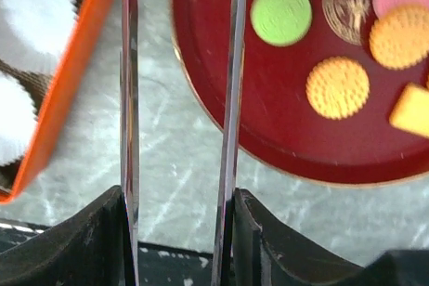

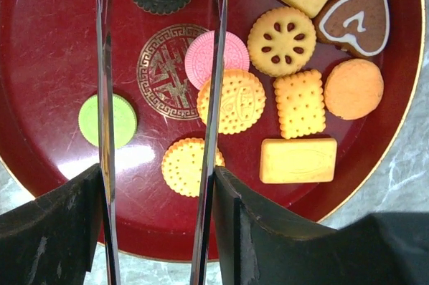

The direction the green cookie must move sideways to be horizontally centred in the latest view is right.
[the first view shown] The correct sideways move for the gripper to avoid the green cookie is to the left.
